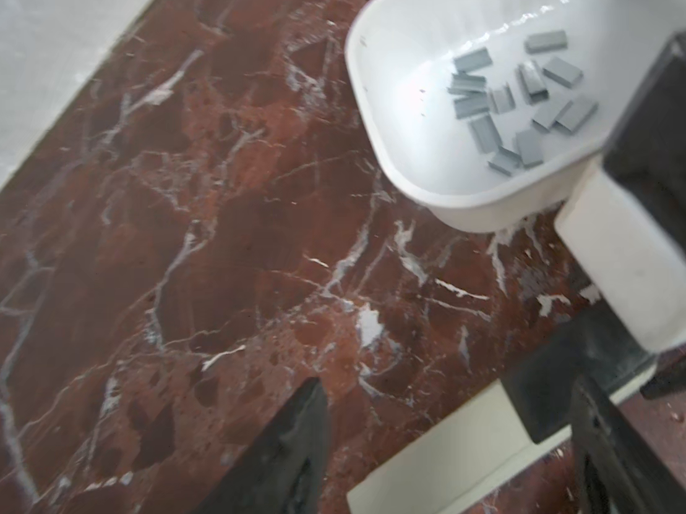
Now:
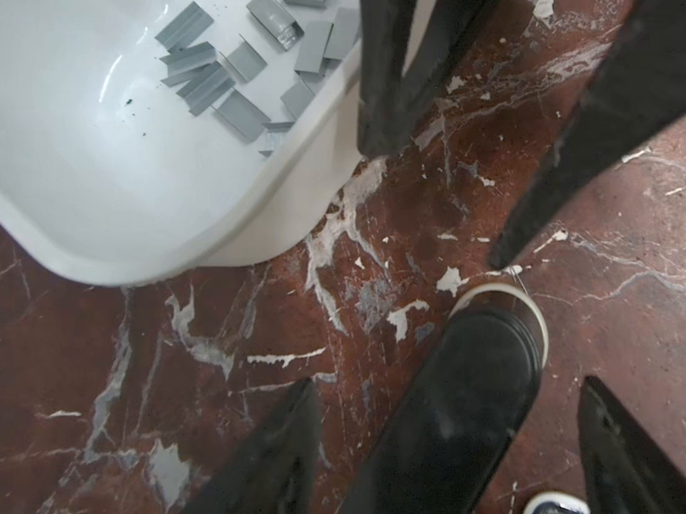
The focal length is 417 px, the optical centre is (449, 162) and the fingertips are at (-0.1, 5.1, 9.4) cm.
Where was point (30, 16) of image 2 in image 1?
[400, 25]
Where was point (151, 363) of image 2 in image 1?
[376, 255]
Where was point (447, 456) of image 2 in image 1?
[589, 365]
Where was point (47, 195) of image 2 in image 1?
[385, 130]
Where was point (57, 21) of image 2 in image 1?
[411, 32]
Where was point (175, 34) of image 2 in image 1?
[465, 62]
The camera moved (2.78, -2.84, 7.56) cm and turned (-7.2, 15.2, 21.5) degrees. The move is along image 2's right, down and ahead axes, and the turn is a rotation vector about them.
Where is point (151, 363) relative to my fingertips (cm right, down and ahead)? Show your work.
Same point in image 1: (376, 255)
Lens distortion: small
Corrected for the turn = (376, 255) rotated by (7.2, -15.2, -21.5) degrees = (292, 249)
Shift in x = 292 − 151 = 141 px
Pixels from centre = 292 − 449 = -157 px
Depth = (focal length × move right − pixels from centre × move ahead) / shift = (417 × 2.78 − (-157) × 7.56) / 141 = (1159.26 − (-1186.92)) / 141 = 2346.18 / 141 = 16.6 cm
Right of the camera ≈ -11.9 cm
Down from the camera ≈ 7.6 cm
Offset = (right, down, depth) − fingertips = (-11.9, 7.6, 16.6) − (-0.1, 5.1, 9.4) = (-11.8, 2.5, 7.2) cm
Is that point where the fingertips would close? no
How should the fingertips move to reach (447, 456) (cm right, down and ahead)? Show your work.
Same point in image 1: (589, 365)
Lens distortion: small
Corrected for the turn = (589, 365) rotated by (7.2, -15.2, -21.5) degrees = (520, 255)
Shift in y = 255 − 456 = -201 px
Pixels from centre = 255 − 162 = 93 px
Depth = (focal length × move down − pixels from centre × move ahead) / shift = (417 × (-2.84) − 93 × 7.56) / (-201) = (-1184.28 − 703.08) / (-201) = -1887.36 / (-201) = 9.4 cm
Right of the camera ≈ 0.0 cm
Down from the camera ≈ 6.2 cm
Offset = (right, down, depth) − fingertips = (0.0, 6.2, 9.4) − (-0.1, 5.1, 9.4) = (0.1, 1.1, 0.0) cm
Is that point where the fingertips would close? yes
